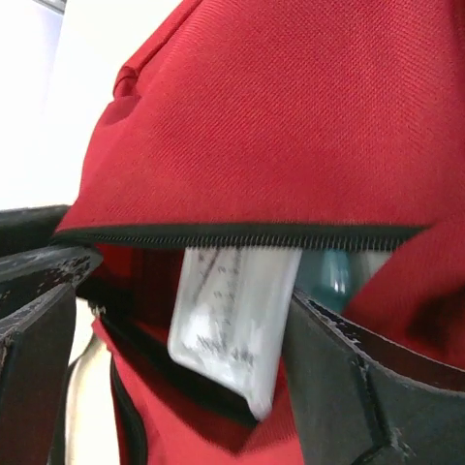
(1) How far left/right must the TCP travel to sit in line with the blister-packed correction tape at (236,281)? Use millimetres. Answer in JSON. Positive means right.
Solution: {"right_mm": 21}
